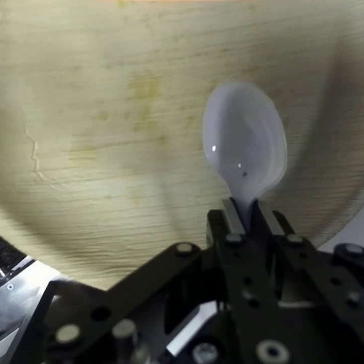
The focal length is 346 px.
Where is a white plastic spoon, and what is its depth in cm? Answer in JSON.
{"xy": [245, 141], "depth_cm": 16.6}
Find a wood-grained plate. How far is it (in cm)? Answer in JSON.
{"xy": [59, 125], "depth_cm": 17.8}
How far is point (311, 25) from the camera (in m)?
0.199
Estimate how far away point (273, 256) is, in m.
0.129
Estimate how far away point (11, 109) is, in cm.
16.6
